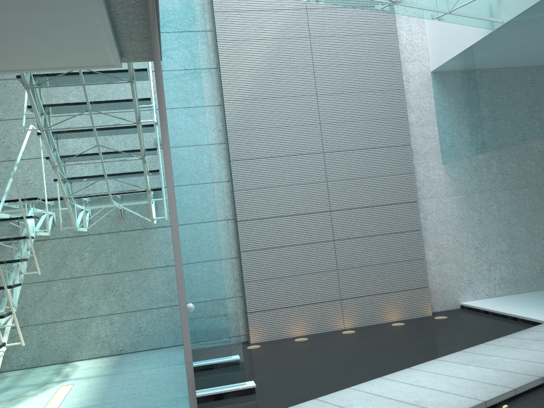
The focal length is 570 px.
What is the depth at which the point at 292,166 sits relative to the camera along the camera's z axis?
592cm

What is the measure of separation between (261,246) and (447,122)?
8.10ft

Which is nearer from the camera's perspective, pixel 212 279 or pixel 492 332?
pixel 212 279

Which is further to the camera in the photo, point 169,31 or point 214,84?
point 214,84

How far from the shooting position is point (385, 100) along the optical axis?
6137mm

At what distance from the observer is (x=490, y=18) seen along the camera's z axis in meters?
4.92

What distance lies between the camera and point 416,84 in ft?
21.1

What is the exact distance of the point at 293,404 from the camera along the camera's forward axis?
361 cm

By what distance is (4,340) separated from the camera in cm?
367

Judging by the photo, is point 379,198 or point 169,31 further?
point 379,198

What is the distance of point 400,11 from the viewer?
178 inches

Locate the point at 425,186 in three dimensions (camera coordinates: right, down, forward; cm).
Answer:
(173, -20, 636)

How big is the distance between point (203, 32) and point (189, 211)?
1292 millimetres

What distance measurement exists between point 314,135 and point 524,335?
2.81 meters

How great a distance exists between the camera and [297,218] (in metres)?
5.90

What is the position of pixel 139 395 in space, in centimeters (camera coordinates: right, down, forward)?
(-94, 136, 406)

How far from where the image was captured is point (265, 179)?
19.2ft

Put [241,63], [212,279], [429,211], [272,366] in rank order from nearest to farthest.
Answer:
[212,279] → [272,366] → [241,63] → [429,211]

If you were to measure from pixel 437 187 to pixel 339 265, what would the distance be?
58.7 inches

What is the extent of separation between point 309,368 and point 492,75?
125 inches

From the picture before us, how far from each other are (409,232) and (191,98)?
10.1ft

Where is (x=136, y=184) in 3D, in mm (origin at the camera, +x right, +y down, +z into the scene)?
(-1378, -196, 5800)

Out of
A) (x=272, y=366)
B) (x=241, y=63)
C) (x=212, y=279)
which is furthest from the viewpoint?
(x=241, y=63)
